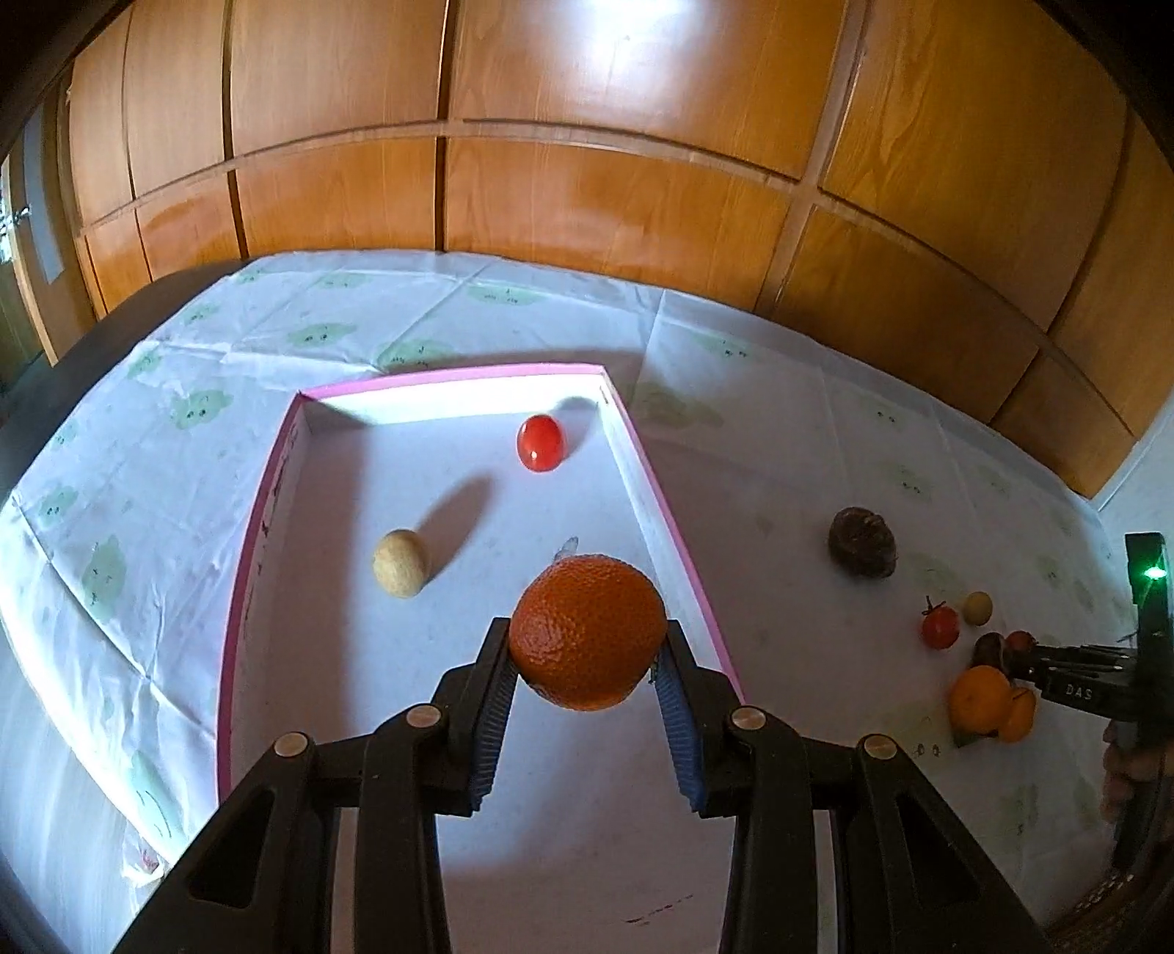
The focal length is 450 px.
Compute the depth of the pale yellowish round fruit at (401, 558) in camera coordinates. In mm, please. about 169 mm
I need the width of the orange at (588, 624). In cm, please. about 3.4 cm
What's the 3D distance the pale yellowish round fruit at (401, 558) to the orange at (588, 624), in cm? about 10.5 cm
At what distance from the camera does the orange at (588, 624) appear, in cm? about 9.4 cm
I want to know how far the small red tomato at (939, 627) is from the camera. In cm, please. about 19.6 cm
